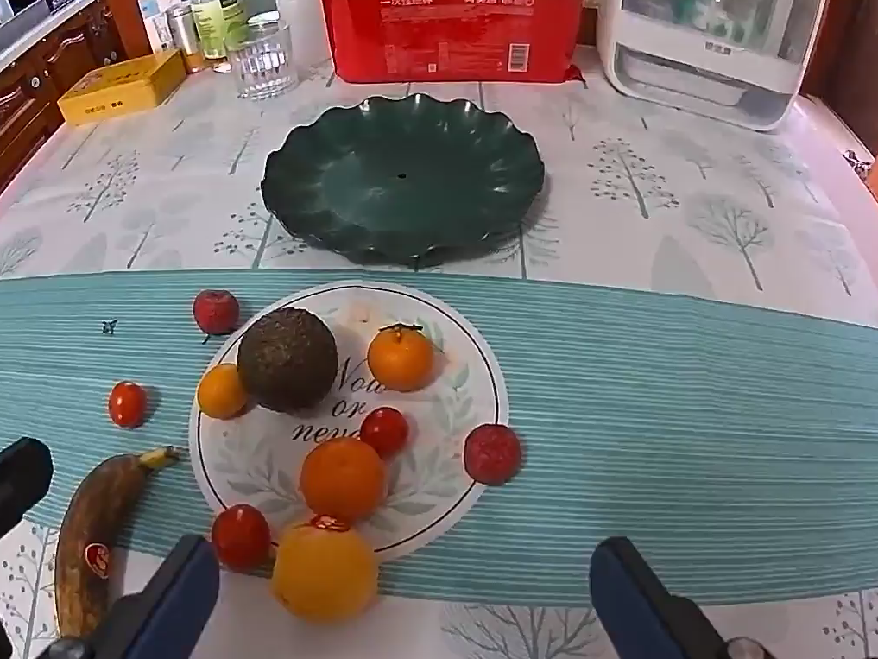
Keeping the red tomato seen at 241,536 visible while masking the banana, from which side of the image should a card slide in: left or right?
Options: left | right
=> left
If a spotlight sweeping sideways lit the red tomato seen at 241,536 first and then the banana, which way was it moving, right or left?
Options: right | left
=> left
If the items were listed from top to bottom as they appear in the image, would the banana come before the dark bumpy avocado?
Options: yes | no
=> no
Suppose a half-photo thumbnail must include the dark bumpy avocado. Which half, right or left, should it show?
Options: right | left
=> left
